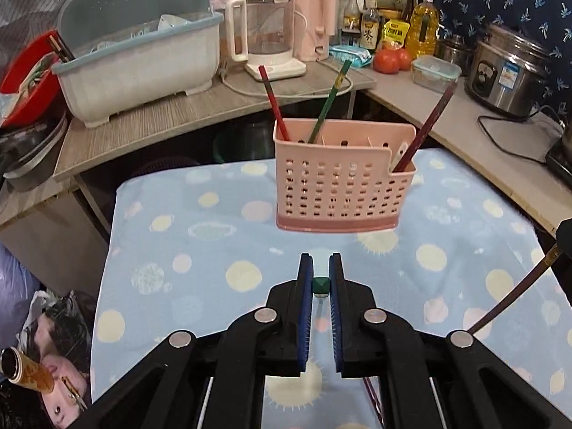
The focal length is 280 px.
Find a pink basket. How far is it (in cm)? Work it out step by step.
Location: (336, 183)
Edge pixels: (276, 175), (412, 177)
Span in the image = √((412 - 276)² + (177 - 175)²) = 136 px
Real span ≈ 17.9 cm
Depth = focal length · real span / span in the image = 280 · 17.9 / 136 = 36.9 cm
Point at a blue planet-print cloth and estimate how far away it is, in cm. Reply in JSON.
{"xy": [197, 255], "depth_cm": 35.3}
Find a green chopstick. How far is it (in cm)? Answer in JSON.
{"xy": [333, 91], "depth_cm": 33.3}
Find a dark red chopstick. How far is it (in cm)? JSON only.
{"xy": [263, 72], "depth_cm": 32.4}
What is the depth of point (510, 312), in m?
0.304
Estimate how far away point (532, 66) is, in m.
0.571
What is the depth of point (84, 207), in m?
0.489
